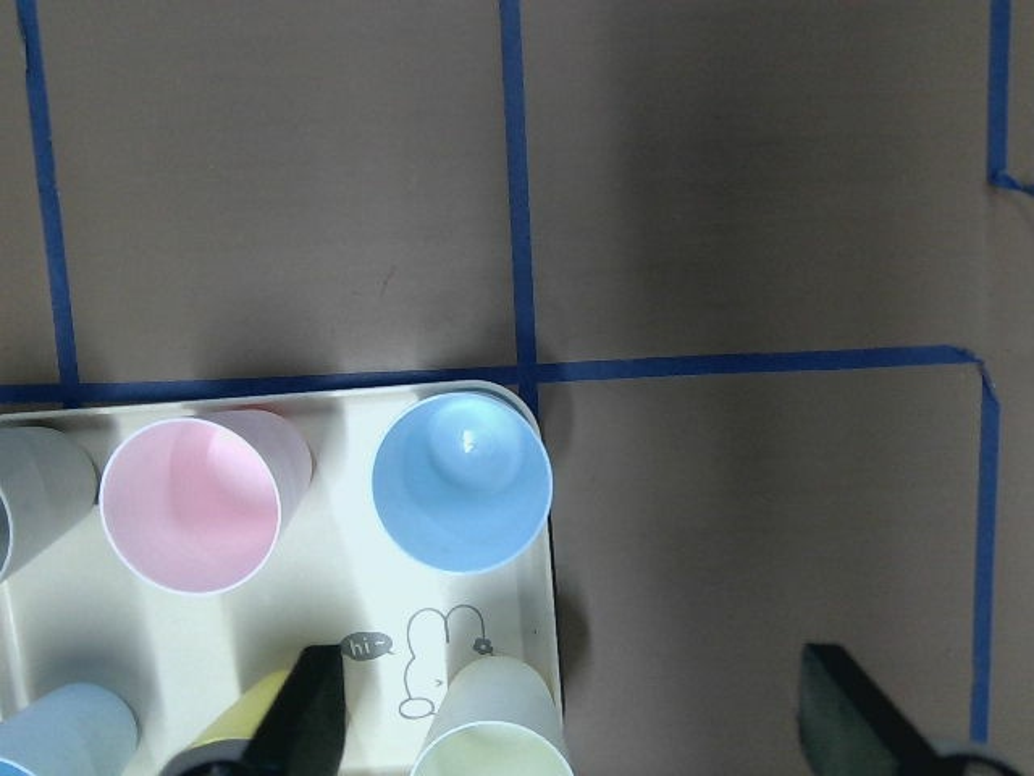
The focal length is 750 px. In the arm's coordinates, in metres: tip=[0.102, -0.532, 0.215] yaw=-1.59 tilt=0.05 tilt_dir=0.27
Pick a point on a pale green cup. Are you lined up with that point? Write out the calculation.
Pale green cup: pixel (493, 720)
Going straight down, the gripper lands at: (555, 470)
Gap right in the picture ≈ -0.031 m
Gap up in the picture ≈ -0.098 m
Picture right, in the arm's axes = (cos(yaw), sin(yaw)) = (cos(-1.59), sin(-1.59)) = (-0.019, -1.000)
Picture up, in the arm's axes = (-sin(yaw), cos(yaw)) = (1.000, -0.019)
Move = gap right × picture right + gap up × picture up = -0.031 × (-0.019, -1.000) + (-0.098) × (1.000, -0.019) = (-0.097, 0.033) m
New position = tip + move = (0.102, -0.532) + (-0.097, 0.033) = (0.005, -0.499) m
Length of the move = √((-0.097)² + 0.033²) = 0.102 m
Lined up (within 0.02 m)? 0.102 ≥ 0.02, so no
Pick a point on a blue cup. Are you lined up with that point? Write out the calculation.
Blue cup: pixel (461, 493)
Going straight down, the gripper lands at: (555, 470)
Gap right in the picture ≈ -0.050 m
Gap up in the picture ≈ -0.010 m
Picture right, in the arm's axes = (cos(yaw), sin(yaw)) = (cos(-1.59), sin(-1.59)) = (-0.019, -1.000)
Picture up, in the arm's axes = (-sin(yaw), cos(yaw)) = (1.000, -0.019)
Move = gap right × picture right + gap up × picture up = -0.050 × (-0.019, -1.000) + (-0.010) × (1.000, -0.019) = (-0.009, 0.050) m
New position = tip + move = (0.102, -0.532) + (-0.009, 0.050) = (0.093, -0.482) m
Length of the move = √((-0.009)² + 0.050²) = 0.051 m
Lined up (within 0.02 m)? 0.051 ≥ 0.02, so no
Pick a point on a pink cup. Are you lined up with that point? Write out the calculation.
Pink cup: pixel (191, 501)
Going straight down, the gripper lands at: (555, 470)
Gap right in the picture ≈ -0.179 m
Gap up in the picture ≈ -0.006 m
Picture right, in the arm's axes = (cos(yaw), sin(yaw)) = (cos(-1.59), sin(-1.59)) = (-0.019, -1.000)
Picture up, in the arm's axes = (-sin(yaw), cos(yaw)) = (1.000, -0.019)
Move = gap right × picture right + gap up × picture up = -0.179 × (-0.019, -1.000) + (-0.006) × (1.000, -0.019) = (-0.003, 0.179) m
New position = tip + move = (0.102, -0.532) + (-0.003, 0.179) = (0.099, -0.353) m
Length of the move = √((-0.003)² + 0.179²) = 0.179 m
Lined up (within 0.02 m)? 0.179 ≥ 0.02, so no
